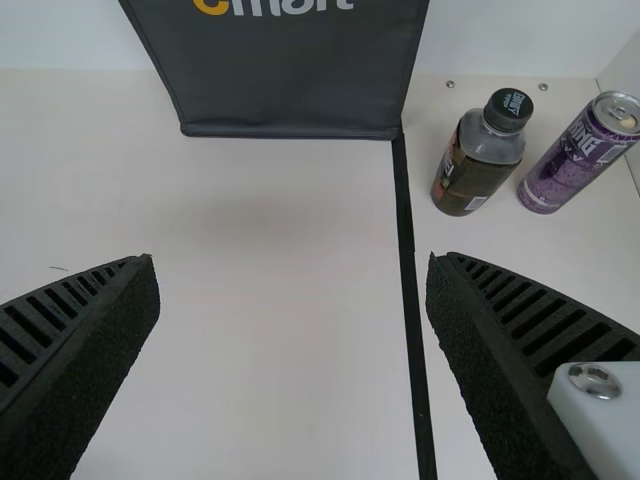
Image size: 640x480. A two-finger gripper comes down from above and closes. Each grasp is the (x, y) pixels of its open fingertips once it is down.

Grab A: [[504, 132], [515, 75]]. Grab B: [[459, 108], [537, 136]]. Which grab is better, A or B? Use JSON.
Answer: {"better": "B", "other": "finger_hits_object"}

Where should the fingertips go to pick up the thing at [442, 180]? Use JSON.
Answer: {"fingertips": [[459, 111], [535, 141]]}

